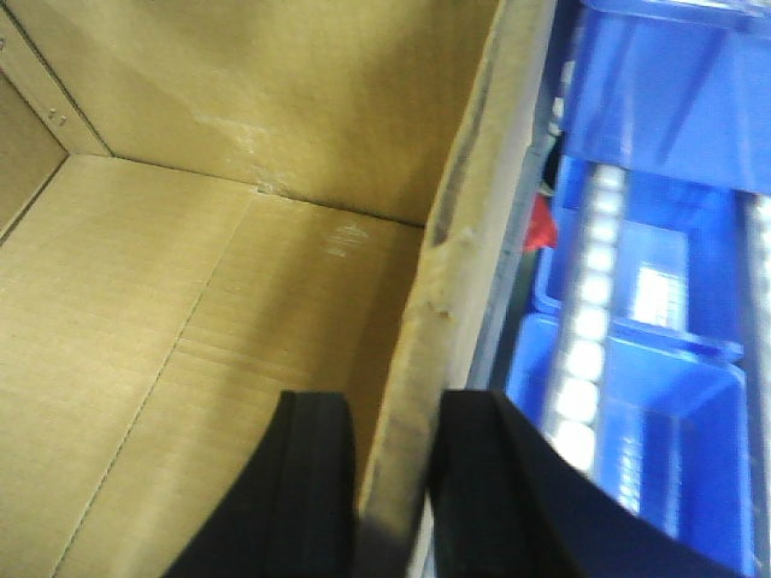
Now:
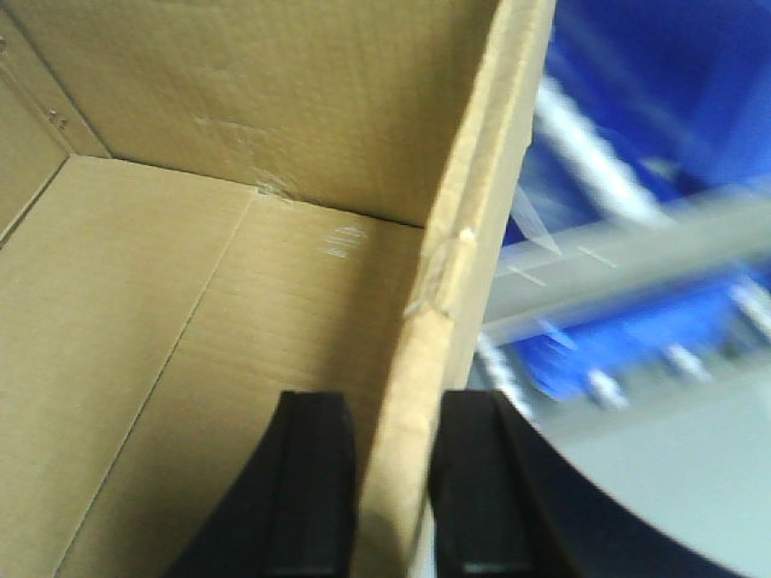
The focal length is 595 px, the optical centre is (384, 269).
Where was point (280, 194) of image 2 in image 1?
[279, 193]
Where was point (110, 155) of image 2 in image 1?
[109, 154]
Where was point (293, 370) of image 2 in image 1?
[294, 369]
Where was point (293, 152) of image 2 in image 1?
[292, 151]
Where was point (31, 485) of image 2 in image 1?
[31, 485]
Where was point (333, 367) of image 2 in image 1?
[332, 367]
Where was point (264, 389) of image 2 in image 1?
[265, 388]
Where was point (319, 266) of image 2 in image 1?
[319, 266]
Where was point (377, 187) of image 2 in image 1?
[376, 186]
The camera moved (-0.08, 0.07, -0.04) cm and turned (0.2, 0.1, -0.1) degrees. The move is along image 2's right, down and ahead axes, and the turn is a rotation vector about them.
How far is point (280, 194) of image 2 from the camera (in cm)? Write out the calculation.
In image 1: (279, 193)
Lens distortion: small
With the camera's turn undone = (279, 193) rotated by (-0.2, -0.1, 0.1) degrees = (278, 195)
Disparity in x = 278 - 280 = -2 px, too small to triangulate
Depth ≈ 36.4 cm
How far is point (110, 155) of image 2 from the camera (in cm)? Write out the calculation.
In image 1: (109, 154)
Lens distortion: small
With the camera's turn undone = (109, 154) rotated by (-0.2, -0.1, 0.1) degrees = (108, 156)
Disparity in x = 108 - 110 = -2 px, too small to triangulate
Depth ≈ 40.0 cm
